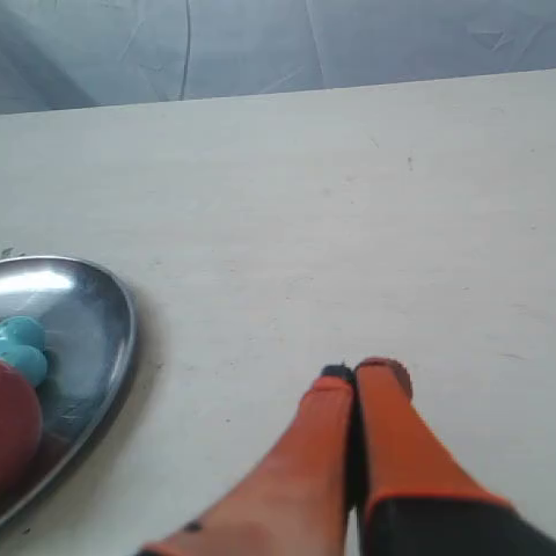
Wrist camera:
**Question:** Must the end effector translate rightward to align with the plate located at (103, 314)?
a) No
b) Yes
**Answer:** a)

**Question:** How deep is the plate located at (103, 314) relative to the fingertips, in the gripper's pointing direction?
a) 5.2 inches
b) 40.7 inches
c) 10.4 inches
d) 20.6 inches
**Answer:** c)

